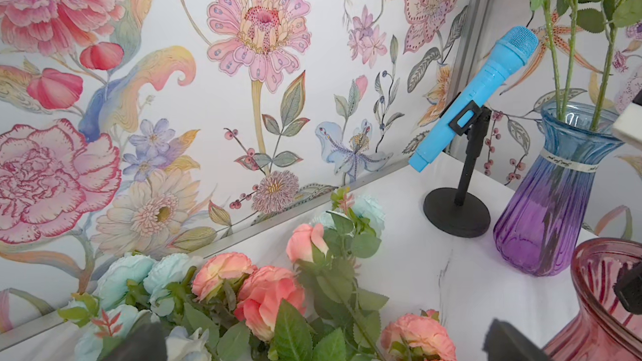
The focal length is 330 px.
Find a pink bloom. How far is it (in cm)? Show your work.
Location: (26, 181)
Edge pixels: (13, 127), (42, 237)
Span in the image = √((42 - 13)² + (237 - 127)²) = 114 px
True span ≈ 12.4 cm
Depth = focal length × true span / span in the image = 330 × 12.4 / 114 = 35.9 cm
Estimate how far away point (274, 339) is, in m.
0.327
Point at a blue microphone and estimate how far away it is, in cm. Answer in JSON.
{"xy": [516, 46], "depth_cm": 44.3}
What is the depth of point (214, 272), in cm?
37.6
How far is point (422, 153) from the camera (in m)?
0.498
